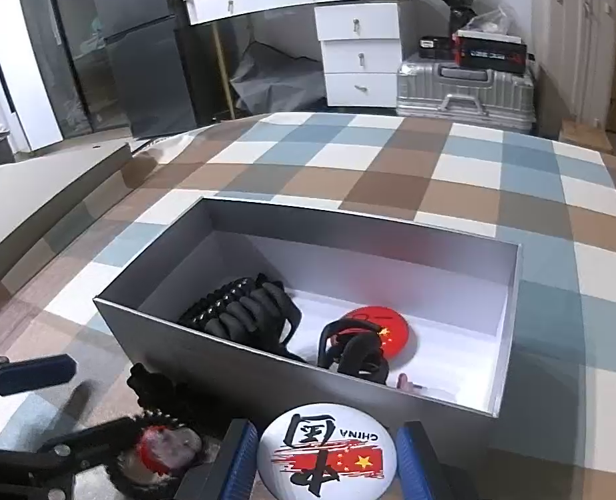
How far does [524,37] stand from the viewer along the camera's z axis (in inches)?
58.81

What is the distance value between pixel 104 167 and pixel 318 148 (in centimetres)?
24.0

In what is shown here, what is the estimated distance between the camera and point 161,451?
15.6cm

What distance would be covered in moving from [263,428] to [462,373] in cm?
10.1

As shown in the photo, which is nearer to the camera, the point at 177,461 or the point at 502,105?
the point at 177,461

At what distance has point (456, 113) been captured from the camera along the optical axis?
127.2 cm

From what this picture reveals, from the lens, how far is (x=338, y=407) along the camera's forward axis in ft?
0.40

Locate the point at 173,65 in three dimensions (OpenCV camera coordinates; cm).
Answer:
(-65.9, -93.6, 182.1)

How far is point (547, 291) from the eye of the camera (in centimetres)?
23.0

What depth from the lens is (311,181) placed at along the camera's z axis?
0.38 m

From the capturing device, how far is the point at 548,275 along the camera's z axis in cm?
24.1

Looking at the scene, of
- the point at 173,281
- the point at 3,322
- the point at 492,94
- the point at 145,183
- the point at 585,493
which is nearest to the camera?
the point at 585,493

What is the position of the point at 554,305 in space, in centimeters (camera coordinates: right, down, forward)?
(15.0, 2.8, 21.9)

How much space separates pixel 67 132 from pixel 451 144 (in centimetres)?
286.8

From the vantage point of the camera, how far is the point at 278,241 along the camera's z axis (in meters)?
0.24

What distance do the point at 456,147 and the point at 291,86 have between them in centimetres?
152.1

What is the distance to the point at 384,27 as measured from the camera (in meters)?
1.42

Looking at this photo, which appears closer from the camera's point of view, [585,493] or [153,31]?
[585,493]

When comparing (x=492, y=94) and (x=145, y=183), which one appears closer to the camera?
(x=145, y=183)

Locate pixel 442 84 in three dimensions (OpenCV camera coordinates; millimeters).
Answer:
(431, -567, 1246)

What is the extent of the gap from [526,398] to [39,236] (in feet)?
1.40

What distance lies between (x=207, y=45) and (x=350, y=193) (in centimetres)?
190.6

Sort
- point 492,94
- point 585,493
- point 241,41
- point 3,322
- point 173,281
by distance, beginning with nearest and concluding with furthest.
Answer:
point 585,493
point 173,281
point 3,322
point 492,94
point 241,41
